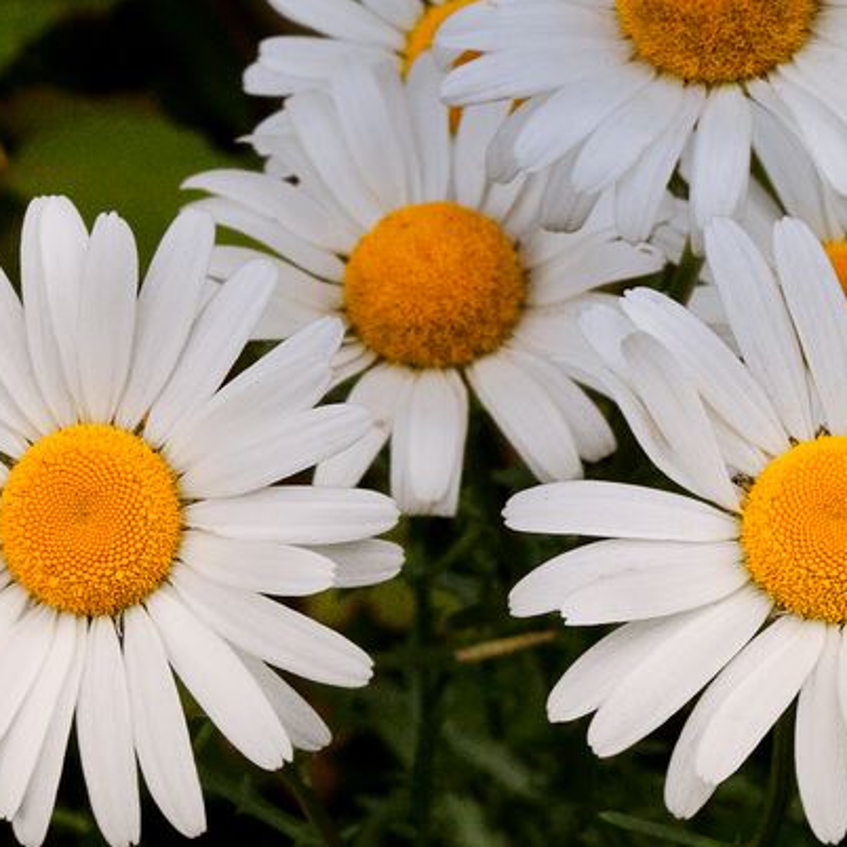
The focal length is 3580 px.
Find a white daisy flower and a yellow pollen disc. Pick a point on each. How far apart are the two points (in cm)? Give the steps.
White daisy flower: at (91, 519), depth ≈ 35.5 cm
Yellow pollen disc: at (89, 519), depth ≈ 35.5 cm
Offset in the image plane ≈ 0.0 cm
Depth offset = 35.5 − 35.5 = 0.0 cm
Distance = √(offset in the image plane² + depth offset²) = √(0.0² + 0.0²) = 0.0 cm
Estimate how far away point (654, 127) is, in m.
0.36
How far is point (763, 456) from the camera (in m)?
0.36
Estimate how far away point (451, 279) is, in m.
0.39
